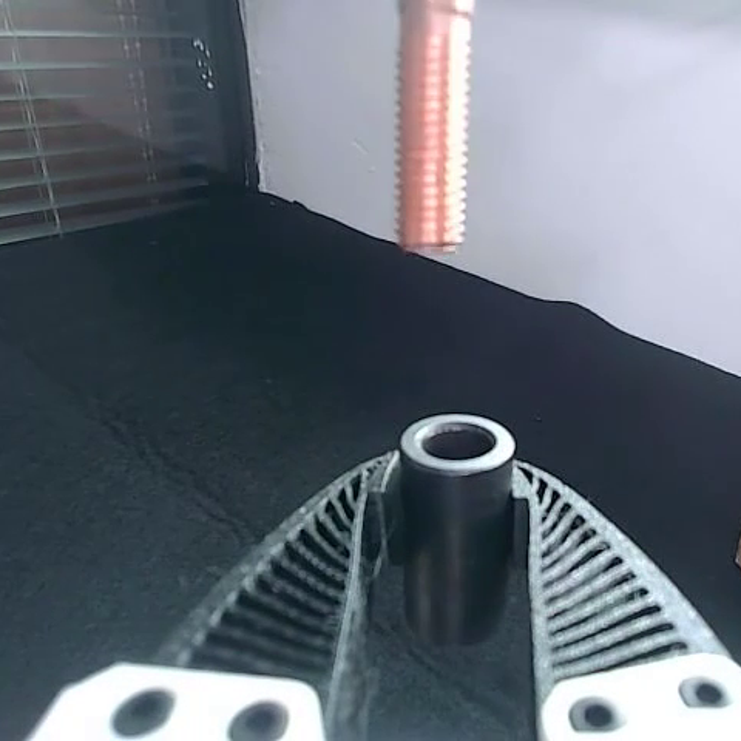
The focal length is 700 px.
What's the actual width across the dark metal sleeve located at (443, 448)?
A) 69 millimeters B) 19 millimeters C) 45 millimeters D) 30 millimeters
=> B
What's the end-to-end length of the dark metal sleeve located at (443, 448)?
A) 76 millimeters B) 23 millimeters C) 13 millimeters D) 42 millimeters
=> D
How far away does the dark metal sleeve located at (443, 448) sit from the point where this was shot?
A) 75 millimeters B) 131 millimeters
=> B
